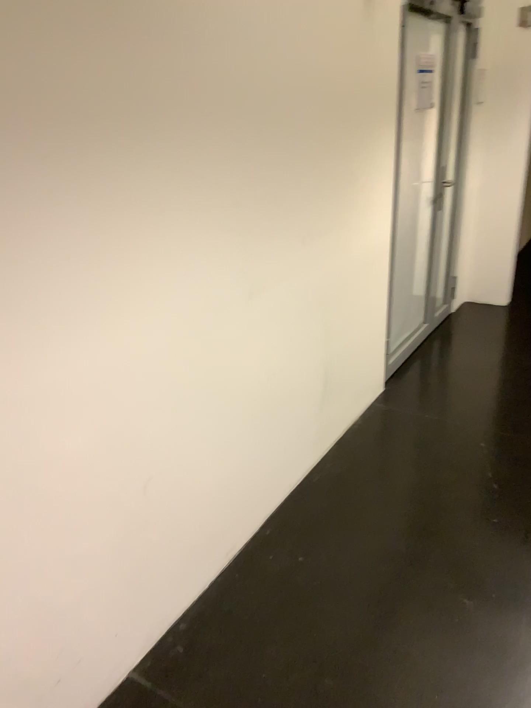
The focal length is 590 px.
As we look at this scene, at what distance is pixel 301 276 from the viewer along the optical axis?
7.75 ft

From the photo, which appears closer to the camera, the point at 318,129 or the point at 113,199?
the point at 113,199

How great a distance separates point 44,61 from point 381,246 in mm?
2212

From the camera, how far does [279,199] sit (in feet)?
6.90

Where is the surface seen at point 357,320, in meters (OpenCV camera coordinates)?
(0.47, -0.13, 2.97)

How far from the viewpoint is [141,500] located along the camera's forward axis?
5.53 ft

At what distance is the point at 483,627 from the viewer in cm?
187

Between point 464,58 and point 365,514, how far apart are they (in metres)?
3.37

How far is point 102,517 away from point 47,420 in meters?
0.36

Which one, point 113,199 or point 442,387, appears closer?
point 113,199

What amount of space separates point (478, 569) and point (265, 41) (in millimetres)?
1927

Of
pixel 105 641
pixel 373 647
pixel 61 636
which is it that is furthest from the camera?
pixel 373 647

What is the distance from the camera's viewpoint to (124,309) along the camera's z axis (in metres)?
1.51

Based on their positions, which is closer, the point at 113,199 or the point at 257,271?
the point at 113,199

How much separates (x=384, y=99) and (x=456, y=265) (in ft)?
7.05

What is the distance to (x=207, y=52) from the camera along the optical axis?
5.31ft

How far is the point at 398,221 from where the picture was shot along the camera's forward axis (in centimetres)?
345

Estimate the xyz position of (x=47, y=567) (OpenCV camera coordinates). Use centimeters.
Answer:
(-52, 53, 141)

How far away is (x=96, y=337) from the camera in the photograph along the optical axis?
144 cm

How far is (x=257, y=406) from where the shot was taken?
2.21 m

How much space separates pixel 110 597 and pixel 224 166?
50.7 inches

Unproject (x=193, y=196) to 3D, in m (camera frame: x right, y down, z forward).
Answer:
(-0.20, -0.43, 1.68)

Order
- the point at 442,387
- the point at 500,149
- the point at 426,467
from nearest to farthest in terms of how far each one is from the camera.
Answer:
the point at 426,467, the point at 442,387, the point at 500,149
